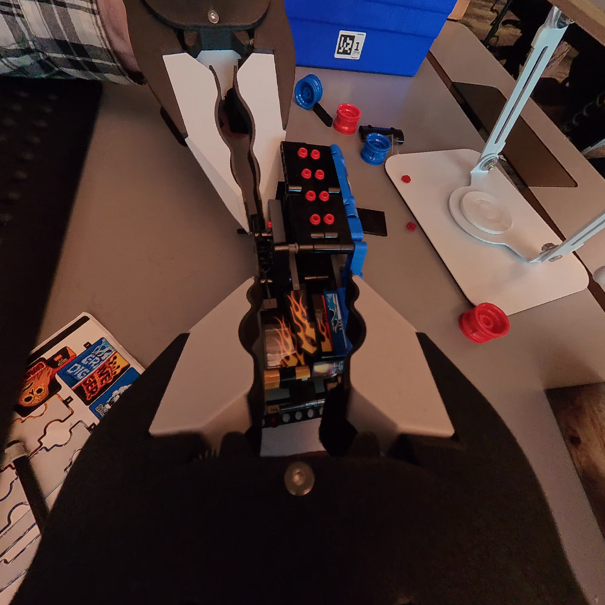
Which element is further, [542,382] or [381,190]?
[381,190]

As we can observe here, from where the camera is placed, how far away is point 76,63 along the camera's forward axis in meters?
0.22

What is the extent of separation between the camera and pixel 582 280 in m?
0.27

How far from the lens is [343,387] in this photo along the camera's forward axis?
7.6cm

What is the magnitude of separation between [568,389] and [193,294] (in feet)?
0.99

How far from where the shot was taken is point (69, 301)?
184mm

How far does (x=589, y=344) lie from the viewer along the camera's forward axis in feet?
0.80

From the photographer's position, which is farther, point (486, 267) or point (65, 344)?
point (486, 267)

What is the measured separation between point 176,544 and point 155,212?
0.817ft

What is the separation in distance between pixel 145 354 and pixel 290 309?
4.51 inches

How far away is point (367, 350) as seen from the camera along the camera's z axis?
8.4 cm

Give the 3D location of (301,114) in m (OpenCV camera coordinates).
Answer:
(-0.002, -0.244, 0.330)

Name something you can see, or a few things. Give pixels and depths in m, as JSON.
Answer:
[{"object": "blue bin", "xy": [363, 32], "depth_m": 0.357}, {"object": "red wheel hub", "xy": [484, 322], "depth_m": 0.220}, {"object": "white square code tag", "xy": [349, 45], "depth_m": 0.368}, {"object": "grey tabletop", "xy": [157, 235], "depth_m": 0.219}]

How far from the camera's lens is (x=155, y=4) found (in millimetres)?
132

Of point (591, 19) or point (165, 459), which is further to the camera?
point (591, 19)

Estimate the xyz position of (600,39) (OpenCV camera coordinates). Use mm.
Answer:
(188, -166, 160)

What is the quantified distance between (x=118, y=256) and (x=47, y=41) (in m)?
0.18

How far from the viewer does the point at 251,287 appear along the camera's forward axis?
0.389 feet
